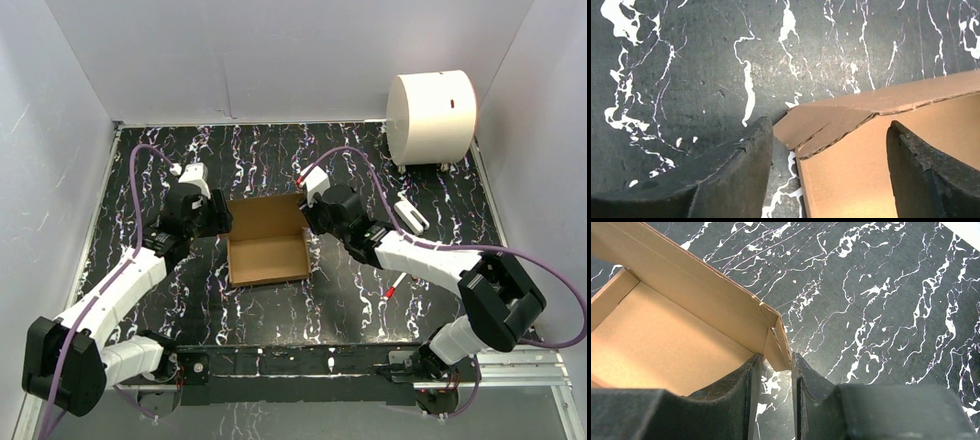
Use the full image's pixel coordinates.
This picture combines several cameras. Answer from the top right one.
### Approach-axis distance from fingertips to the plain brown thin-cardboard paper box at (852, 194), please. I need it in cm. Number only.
2.6

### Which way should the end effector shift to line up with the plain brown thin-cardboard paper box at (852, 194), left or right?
right

